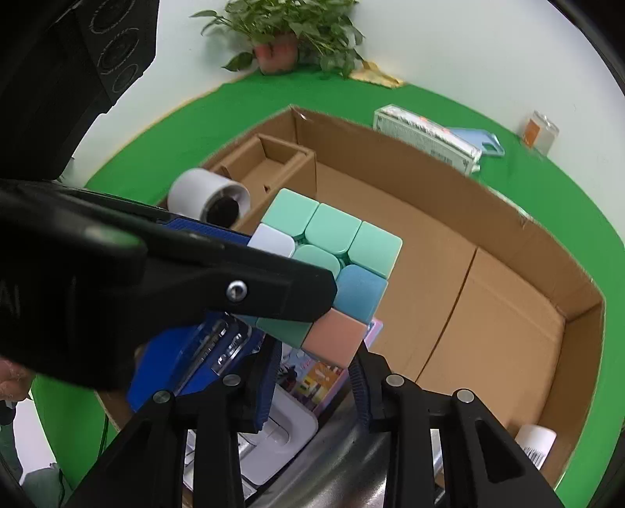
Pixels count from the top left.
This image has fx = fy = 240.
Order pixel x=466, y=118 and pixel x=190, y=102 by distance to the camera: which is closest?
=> pixel x=466, y=118
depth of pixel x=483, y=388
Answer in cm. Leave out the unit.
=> 15.6
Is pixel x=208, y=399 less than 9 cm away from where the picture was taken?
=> yes
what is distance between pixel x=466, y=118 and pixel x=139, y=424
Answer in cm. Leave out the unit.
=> 69.1
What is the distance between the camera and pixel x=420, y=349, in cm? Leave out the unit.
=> 18.1
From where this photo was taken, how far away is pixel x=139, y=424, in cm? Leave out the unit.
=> 4.6
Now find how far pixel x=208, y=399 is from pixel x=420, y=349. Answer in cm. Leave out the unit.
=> 17.2
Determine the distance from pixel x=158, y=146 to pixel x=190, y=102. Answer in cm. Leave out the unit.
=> 27.2
